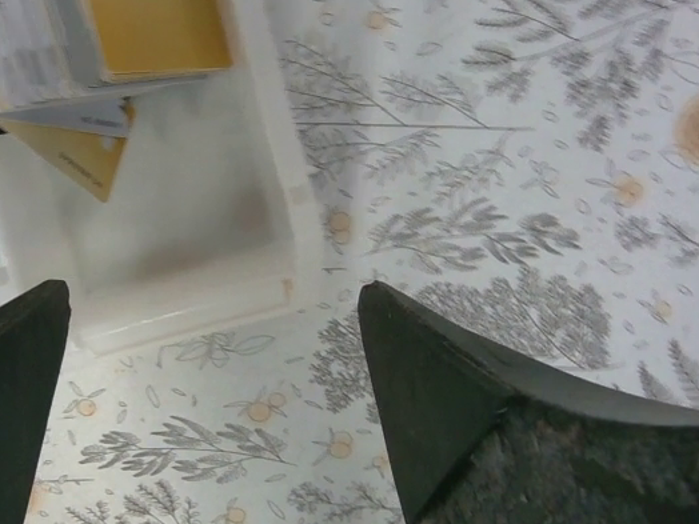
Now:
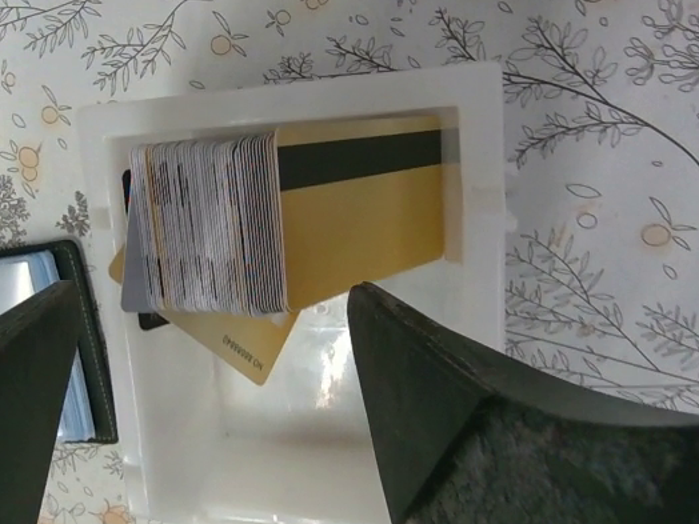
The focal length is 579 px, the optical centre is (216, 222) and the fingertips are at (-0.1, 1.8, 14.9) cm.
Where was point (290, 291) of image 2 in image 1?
[109, 60]
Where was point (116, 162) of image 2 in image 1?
out of view
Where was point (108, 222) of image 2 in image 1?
out of view
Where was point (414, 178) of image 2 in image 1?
out of view
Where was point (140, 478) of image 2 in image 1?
[7, 278]
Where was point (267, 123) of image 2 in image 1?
out of view
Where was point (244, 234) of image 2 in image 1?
[57, 18]
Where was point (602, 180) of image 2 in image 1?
out of view
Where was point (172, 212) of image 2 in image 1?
out of view
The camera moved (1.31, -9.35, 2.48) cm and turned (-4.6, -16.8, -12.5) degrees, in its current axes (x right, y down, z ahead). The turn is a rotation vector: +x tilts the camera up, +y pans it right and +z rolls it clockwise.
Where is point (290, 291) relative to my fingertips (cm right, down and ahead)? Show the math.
Match in image 1: (109, 60)
Lens distortion: small
Without the rotation = (109, 60) rotated by (4.6, 16.8, 12.5) degrees = (322, 8)
Disparity in y = 8 - 291 = -283 px
Pixels from centre = 8 - 222 = -214 px
Depth = (focal length × move down - pixels from centre × move ahead) / disparity = (579 × (-9.35) - (-214) × 2.48) / (-283) = (-5413.65 - (-530.72)) / (-283) = -4882.93 / (-283) = 17.3 cm
Right of the camera = (x - centre x) × depth / focal length = (290 - 216) × 17.3 / 579 = 2.2 cm
Down from the camera = (y - centre y) × depth / focal length = (291 - 222) × 17.3 / 579 = 2.1 cm
Offset = (right, down, depth) - fingertips = (2.2, 2.1, 17.3) - (-0.1, 1.8, 14.9) = (2.3, 0.3, 2.4) cm
Would closing now pinch that exact spot? no
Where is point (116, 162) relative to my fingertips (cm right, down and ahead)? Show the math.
Match in image 1: out of view, so can't triangulate
Estimated depth ≈ 17.9 cm
Right of the camera = (x - centre x) × depth / focal length = (116 - 216) × 17.9 / 579 = -3.1 cm
Down from the camera = (y - centre y) × depth / focal length = (162 - 222) × 17.9 / 579 = -1.9 cm
Offset = (right, down, depth) - fingertips = (-3.1, -1.9, 17.9) - (-0.1, 1.8, 14.9) = (-3.0, -3.7, 3.0) cm
Would closing now pinch that exact spot? no
